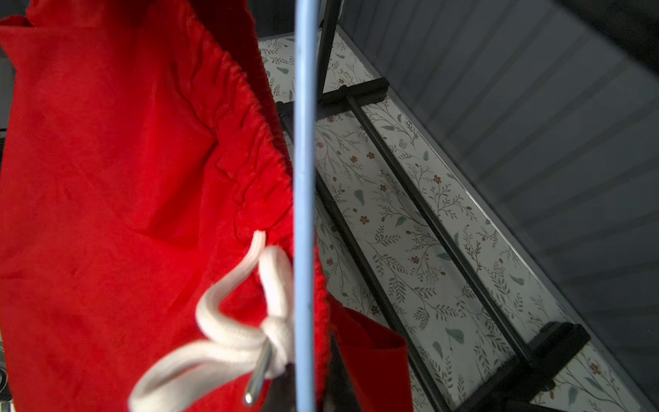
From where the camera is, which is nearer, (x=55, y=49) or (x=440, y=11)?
(x=55, y=49)

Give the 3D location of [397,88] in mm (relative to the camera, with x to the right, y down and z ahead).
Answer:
(174, -283, 661)

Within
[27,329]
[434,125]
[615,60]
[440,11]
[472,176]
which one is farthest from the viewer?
[434,125]

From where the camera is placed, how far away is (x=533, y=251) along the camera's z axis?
1.708 ft

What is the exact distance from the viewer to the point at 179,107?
0.115 metres

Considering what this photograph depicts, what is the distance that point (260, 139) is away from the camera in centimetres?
9.2

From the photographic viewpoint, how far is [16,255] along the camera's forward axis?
0.149 meters

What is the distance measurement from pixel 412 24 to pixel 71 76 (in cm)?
62.1

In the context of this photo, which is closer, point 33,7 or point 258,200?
point 258,200

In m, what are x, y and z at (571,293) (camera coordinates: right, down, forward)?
(0.436, 0.146, 0.493)

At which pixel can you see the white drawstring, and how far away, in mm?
(236,343), 67 mm

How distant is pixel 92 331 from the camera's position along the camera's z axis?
14.6 centimetres

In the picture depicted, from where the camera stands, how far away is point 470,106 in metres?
0.522

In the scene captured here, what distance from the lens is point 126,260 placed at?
143mm

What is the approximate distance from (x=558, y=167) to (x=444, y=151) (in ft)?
0.674

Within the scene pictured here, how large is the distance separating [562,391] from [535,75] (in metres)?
0.451

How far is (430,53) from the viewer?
21.77 inches

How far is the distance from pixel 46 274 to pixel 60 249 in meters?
0.018
